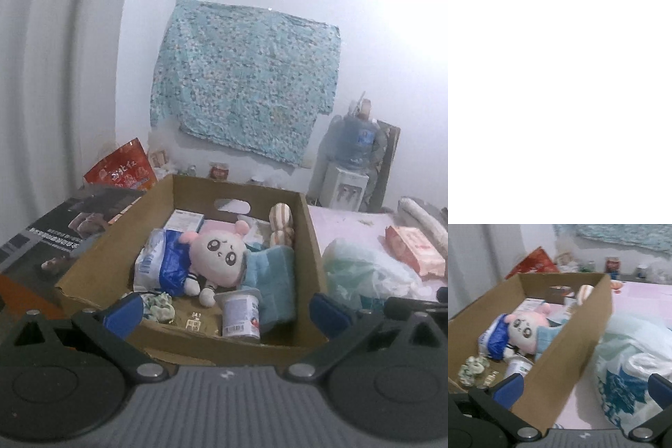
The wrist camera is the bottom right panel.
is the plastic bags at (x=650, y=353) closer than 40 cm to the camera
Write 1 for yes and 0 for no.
1
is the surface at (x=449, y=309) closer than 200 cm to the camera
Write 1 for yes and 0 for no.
1
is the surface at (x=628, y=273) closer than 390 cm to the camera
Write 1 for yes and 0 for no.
1
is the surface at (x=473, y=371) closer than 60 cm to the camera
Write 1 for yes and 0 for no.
1
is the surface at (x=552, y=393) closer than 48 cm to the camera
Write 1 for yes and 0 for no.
1
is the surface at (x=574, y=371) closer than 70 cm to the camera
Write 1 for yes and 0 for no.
1
